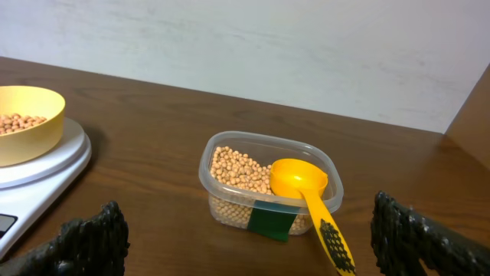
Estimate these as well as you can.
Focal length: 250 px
Is the tool tip left of the bowl at pixel (x=29, y=100)? Return a boolean.
Answer:
false
So is the scale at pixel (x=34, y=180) left of the fingers, or right of them?
Answer:
left
Would moving the gripper 10 cm in its pointing direction leave it still before the scale? Return a boolean.
Answer:
true
Forward gap along the tool axis between gripper tips and the bowl at pixel (x=29, y=100) (cm)?
Answer:
23.0 cm
